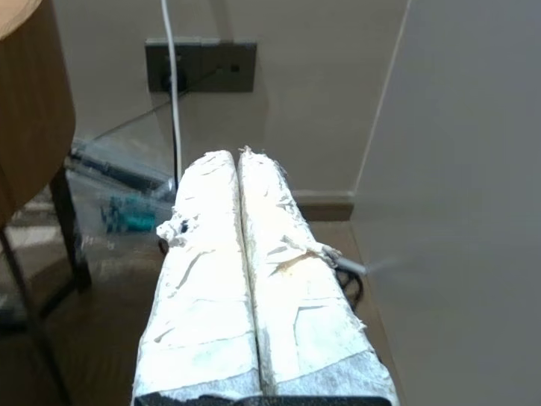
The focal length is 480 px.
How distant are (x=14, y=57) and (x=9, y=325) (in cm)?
59.0

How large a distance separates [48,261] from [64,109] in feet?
1.768

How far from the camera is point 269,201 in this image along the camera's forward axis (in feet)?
0.336

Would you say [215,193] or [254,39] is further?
[254,39]

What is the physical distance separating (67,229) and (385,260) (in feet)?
1.758

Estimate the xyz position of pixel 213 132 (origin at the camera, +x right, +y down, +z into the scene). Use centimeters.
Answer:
(-10.5, -12.6, 86.4)

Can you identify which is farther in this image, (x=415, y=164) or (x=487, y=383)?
(x=415, y=164)

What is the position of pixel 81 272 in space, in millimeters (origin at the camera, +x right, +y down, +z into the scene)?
(-344, 127, 837)

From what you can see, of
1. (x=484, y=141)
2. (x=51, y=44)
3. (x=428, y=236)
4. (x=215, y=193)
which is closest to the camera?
(x=215, y=193)

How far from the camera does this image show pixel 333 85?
0.817 m

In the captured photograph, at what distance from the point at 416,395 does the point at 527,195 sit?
15.22 inches

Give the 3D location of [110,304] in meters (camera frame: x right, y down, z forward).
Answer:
(-0.292, 0.187, 0.846)

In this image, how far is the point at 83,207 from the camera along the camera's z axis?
0.821 metres

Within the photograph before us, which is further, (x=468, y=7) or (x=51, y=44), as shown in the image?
(x=468, y=7)

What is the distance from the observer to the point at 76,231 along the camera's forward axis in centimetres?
77.6

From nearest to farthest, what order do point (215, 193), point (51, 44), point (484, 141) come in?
1. point (215, 193)
2. point (51, 44)
3. point (484, 141)

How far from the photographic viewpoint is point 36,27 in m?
0.376

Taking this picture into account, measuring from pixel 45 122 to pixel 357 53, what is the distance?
0.516 m

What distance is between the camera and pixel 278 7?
0.706 metres

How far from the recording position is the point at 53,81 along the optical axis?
425mm

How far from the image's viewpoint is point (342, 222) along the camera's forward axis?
1.044 m

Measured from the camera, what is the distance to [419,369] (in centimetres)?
73.4

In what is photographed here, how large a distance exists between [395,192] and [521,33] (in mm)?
339
